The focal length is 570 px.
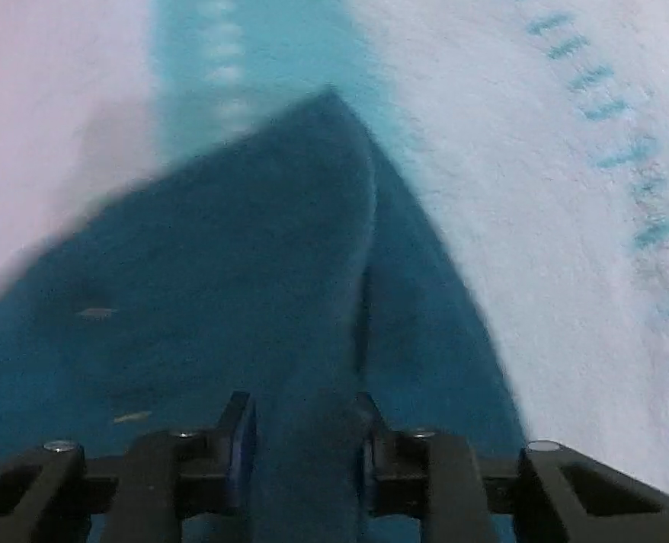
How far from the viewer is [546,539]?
0.233 ft

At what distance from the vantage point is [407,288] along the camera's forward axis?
16.3cm

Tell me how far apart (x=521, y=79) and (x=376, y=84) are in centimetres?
6.2

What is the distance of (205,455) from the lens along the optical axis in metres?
0.094

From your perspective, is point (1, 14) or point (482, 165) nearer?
point (482, 165)

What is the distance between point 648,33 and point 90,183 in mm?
268

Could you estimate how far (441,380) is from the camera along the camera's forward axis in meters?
0.157

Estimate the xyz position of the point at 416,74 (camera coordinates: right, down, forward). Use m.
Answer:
(0.035, -0.084, 0.230)

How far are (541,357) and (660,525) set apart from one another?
0.380 feet

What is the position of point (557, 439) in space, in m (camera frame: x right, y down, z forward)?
(0.070, 0.051, 0.161)

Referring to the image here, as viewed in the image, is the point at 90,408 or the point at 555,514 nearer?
the point at 555,514

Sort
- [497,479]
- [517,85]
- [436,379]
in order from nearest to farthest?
[497,479]
[436,379]
[517,85]

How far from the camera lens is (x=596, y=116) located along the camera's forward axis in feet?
0.671

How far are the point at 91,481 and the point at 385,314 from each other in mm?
97

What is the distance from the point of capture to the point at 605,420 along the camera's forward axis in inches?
6.30

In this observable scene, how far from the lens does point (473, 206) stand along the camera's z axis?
0.662 ft

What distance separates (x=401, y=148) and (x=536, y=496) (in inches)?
6.35

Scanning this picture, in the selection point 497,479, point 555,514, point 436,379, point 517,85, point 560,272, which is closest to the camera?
point 555,514

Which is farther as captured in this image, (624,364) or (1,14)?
(1,14)

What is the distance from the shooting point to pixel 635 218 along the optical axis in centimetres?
18.4

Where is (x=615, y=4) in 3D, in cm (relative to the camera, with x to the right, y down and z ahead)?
(13.4, -12.6, 22.4)

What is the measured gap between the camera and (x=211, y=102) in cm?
24.9

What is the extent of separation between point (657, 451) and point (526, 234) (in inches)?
3.42
